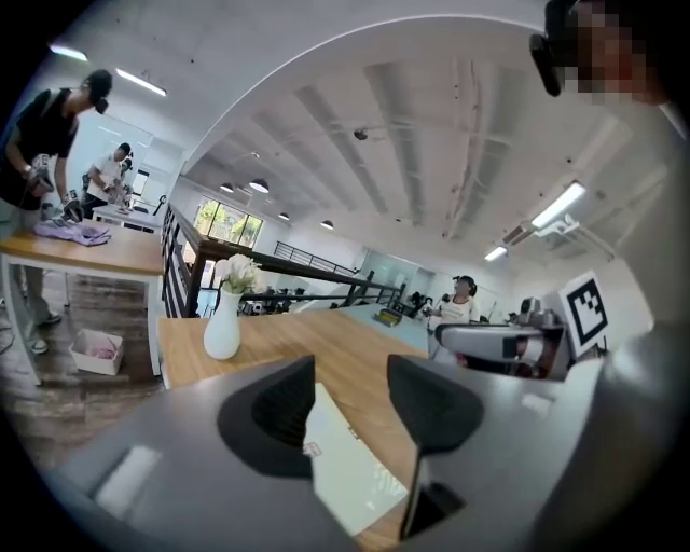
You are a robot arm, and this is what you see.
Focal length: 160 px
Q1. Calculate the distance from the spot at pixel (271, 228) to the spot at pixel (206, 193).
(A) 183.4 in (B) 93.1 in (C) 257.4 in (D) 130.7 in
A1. (D) 130.7 in

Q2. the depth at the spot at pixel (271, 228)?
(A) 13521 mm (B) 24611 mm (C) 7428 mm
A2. (C) 7428 mm

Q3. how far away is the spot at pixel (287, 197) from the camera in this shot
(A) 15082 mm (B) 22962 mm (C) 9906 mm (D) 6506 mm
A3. (D) 6506 mm

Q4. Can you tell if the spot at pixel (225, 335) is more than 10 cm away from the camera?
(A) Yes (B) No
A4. (A) Yes

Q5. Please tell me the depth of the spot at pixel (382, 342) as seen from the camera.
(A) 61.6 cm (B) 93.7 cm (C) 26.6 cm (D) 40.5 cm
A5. (B) 93.7 cm

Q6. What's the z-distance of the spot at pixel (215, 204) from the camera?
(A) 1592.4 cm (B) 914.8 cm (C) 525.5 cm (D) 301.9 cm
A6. (C) 525.5 cm

